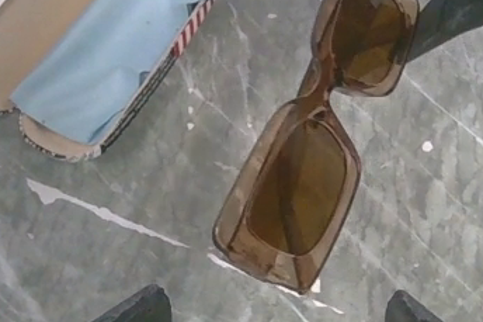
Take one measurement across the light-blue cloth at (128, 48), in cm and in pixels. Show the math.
Real size ≈ 5.3 cm
Endpoints: (82, 14), (153, 67)
Size in pixels = sqrt((153 - 82)^2 + (67 - 14)^2) = 89 px
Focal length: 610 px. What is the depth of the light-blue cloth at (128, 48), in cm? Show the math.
Depth = focal length * real size / size in pixels = 610 * 5.3 / 89 = 36.3 cm
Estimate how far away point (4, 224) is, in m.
0.34
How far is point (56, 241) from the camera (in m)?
0.34
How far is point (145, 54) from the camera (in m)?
0.36
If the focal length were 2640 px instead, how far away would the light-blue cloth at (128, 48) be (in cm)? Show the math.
Depth = focal length * real size / size in pixels = 2640 * 5.3 / 89 = 157.2 cm
